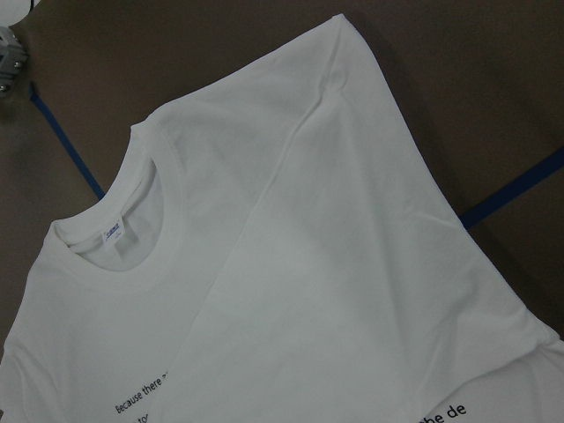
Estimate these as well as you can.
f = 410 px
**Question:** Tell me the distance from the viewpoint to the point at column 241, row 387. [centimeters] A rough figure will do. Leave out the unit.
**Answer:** 36

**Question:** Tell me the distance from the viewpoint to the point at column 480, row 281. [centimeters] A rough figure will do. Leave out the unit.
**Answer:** 27

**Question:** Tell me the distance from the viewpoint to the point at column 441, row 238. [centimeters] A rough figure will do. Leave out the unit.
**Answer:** 27

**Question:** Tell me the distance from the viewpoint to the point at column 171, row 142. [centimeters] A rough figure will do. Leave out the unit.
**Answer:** 36

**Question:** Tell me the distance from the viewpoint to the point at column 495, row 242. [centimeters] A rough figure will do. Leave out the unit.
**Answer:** 27

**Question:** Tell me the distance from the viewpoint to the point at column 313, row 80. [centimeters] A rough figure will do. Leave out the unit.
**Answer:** 30

